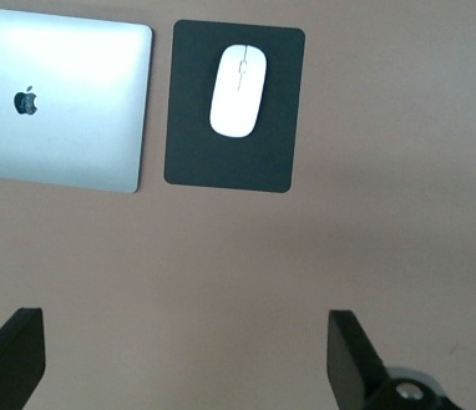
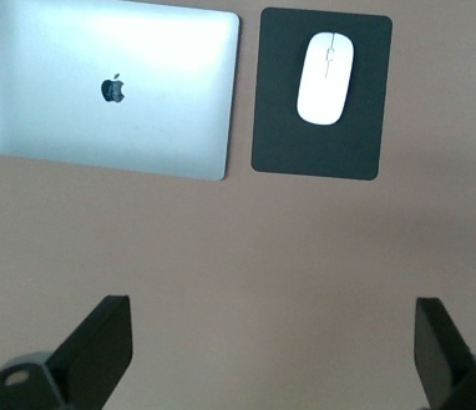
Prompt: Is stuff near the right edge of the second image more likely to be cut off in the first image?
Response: no

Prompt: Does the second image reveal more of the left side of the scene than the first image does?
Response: yes

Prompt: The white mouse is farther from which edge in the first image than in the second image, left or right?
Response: right

